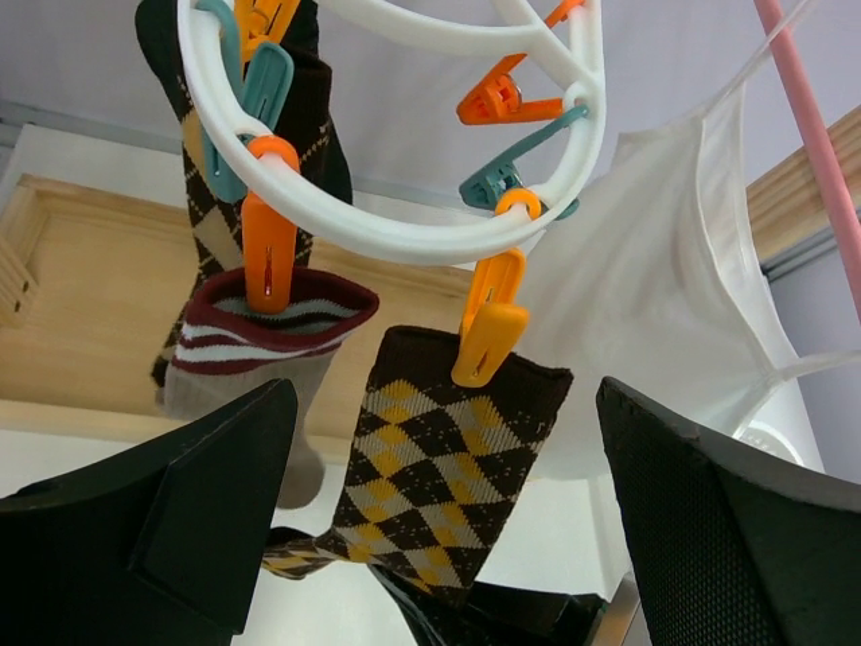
<question>you're the gripper. is the diamond-checked sock at x=444, y=454 less than 5 cm from your fingertips?</question>
<answer>No</answer>
